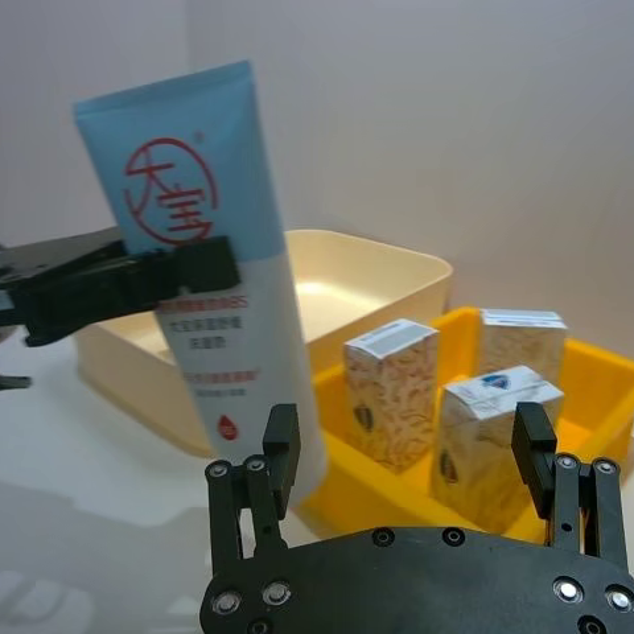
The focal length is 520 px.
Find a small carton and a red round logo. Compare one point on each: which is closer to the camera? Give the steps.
Small carton: at (390, 362), depth: about 33.0 cm
Red round logo: at (169, 192), depth: about 18.0 cm
Depths: 18.0 < 33.0
Closer to the camera: red round logo
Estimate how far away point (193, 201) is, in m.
0.180
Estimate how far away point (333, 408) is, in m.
0.373
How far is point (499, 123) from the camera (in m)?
0.505
